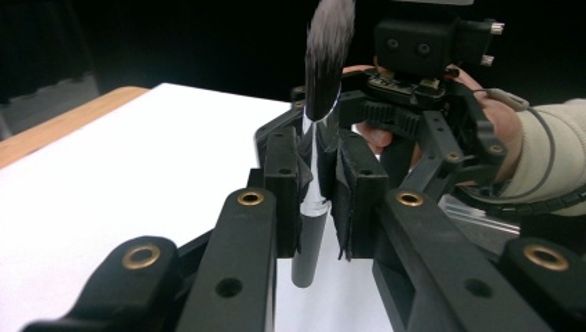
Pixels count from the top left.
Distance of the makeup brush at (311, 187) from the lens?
0.100m.
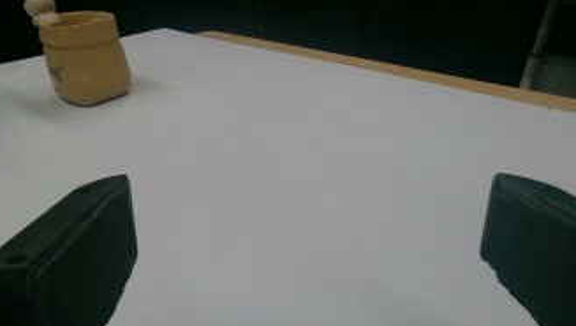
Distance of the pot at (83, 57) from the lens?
0.351m.
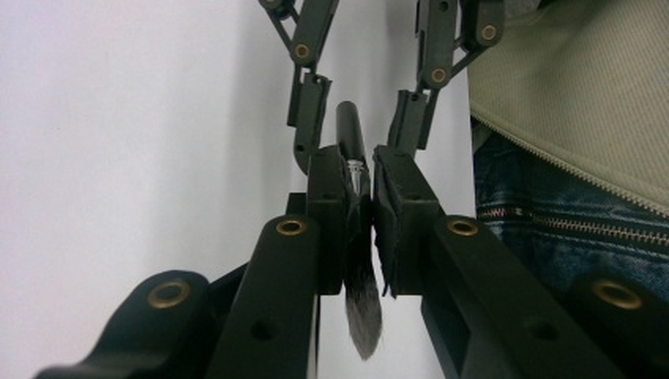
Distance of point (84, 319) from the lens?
0.199m.
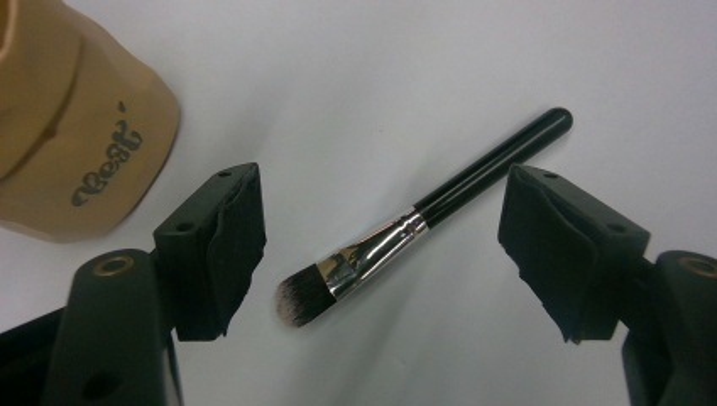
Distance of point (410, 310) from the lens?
0.144m.
